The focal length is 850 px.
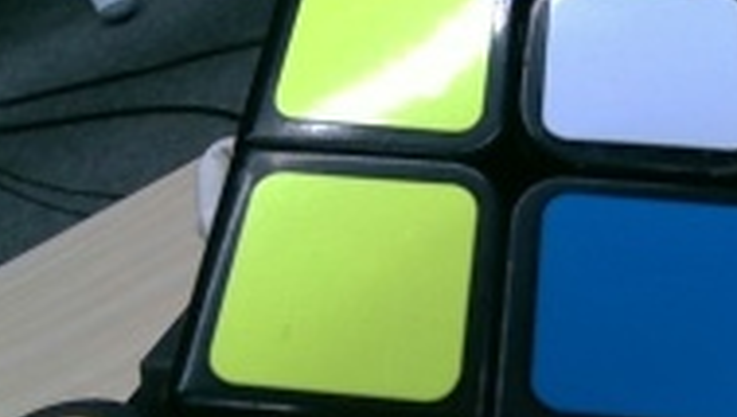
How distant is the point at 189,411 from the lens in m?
0.06

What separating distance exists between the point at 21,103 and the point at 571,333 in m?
1.64

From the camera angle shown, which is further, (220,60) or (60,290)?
(220,60)

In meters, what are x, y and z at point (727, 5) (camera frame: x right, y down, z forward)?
(0.034, -0.019, 0.077)

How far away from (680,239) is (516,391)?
0.061ft

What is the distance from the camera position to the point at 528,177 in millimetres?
73

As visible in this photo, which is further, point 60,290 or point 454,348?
point 60,290

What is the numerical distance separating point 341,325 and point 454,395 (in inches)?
0.41

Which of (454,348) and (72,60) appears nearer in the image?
(454,348)

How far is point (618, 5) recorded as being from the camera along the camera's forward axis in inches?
3.10

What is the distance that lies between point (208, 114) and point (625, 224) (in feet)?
4.71

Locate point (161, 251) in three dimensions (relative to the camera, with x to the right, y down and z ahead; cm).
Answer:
(-9.5, 2.1, 42.4)

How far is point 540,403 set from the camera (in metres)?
0.06

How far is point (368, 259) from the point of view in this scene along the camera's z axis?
69 mm

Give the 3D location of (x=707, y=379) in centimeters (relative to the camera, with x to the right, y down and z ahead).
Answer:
(2.5, 1.3, 6.0)

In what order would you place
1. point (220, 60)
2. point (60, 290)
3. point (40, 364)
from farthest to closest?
point (220, 60)
point (60, 290)
point (40, 364)

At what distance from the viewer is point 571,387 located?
0.201 ft

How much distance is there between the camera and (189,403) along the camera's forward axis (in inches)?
2.54

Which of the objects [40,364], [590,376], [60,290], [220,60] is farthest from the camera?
[220,60]

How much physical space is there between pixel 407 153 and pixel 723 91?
0.03 meters

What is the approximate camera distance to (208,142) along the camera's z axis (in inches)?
56.10

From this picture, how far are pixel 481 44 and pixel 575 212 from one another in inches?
0.78

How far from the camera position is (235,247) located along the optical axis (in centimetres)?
7.2
